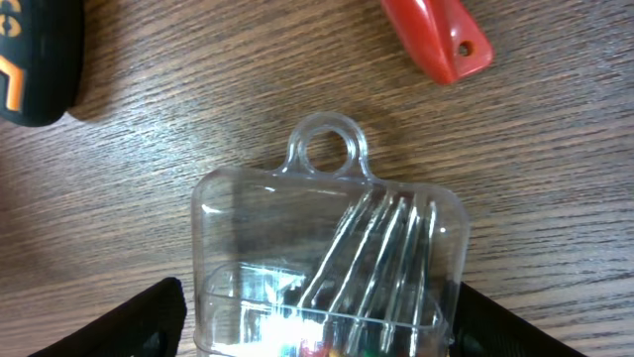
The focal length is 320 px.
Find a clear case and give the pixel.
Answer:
(327, 249)

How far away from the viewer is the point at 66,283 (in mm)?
127

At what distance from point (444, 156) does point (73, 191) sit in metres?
0.128

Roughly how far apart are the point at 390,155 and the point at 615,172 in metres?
0.057

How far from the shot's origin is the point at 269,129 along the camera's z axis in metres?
0.097

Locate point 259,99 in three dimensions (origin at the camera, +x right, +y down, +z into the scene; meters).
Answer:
(-0.016, -0.023, 0.096)

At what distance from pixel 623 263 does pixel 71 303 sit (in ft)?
0.618

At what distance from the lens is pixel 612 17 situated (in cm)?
7.5

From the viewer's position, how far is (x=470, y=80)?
8.4 centimetres

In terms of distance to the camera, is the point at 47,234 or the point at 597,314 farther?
the point at 47,234

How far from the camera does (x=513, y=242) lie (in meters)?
0.090

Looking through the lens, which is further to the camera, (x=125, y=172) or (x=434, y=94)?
(x=125, y=172)

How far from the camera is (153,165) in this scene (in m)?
0.108

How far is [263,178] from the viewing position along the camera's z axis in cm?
9.4

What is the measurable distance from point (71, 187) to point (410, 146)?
0.120m

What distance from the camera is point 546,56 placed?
0.079 metres

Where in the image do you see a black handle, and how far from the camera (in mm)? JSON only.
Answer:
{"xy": [35, 59], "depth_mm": 88}

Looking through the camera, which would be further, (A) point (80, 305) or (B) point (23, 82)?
(A) point (80, 305)

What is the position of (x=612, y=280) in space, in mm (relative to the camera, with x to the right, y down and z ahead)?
(82, 28, 87)
